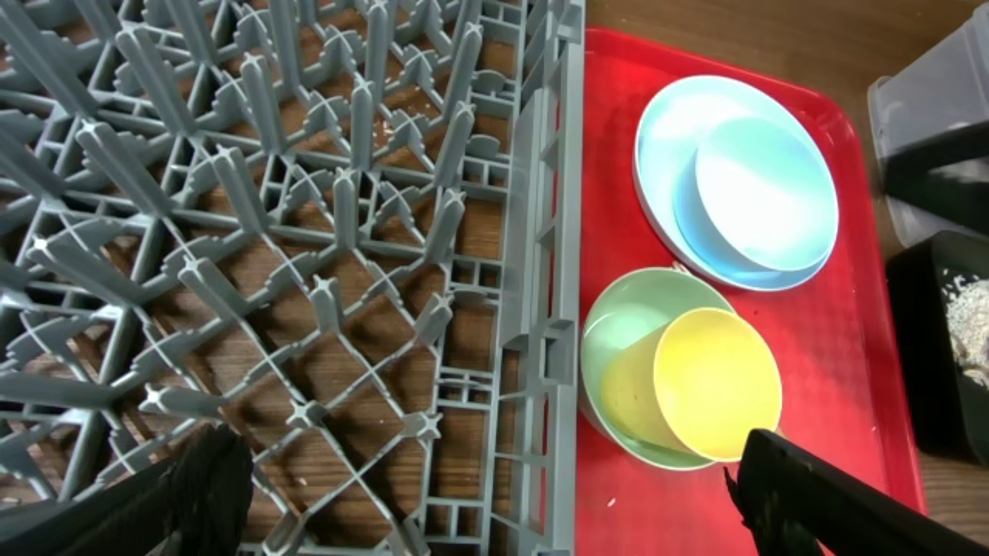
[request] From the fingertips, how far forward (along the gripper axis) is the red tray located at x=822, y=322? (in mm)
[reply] 269 mm in the pointing direction.
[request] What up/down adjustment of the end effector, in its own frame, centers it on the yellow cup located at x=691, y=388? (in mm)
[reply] For the arm to point straight at the yellow cup located at x=691, y=388, its up/down shift in the gripper frame is 123 mm down.
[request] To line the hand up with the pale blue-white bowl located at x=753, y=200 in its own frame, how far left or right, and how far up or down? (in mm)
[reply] It's 209 mm to the right and 48 mm down in the gripper's frame.
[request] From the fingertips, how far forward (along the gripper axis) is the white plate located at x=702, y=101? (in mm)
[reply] 366 mm in the pointing direction.
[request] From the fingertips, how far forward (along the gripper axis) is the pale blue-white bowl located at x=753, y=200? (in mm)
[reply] 322 mm in the pointing direction.
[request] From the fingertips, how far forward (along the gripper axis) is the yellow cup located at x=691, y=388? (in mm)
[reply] 176 mm in the pointing direction.
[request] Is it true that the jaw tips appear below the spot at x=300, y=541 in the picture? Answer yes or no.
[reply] No.
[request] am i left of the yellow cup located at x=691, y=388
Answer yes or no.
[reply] yes
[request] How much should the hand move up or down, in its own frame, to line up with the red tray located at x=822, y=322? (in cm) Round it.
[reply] The up/down offset of the red tray located at x=822, y=322 from the tool axis, in the gripper frame, is 13 cm down.
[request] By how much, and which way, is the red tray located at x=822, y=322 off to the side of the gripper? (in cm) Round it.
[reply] Should be 26 cm to the right.
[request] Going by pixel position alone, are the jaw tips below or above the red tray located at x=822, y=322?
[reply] The jaw tips appear below the red tray located at x=822, y=322 in the image.
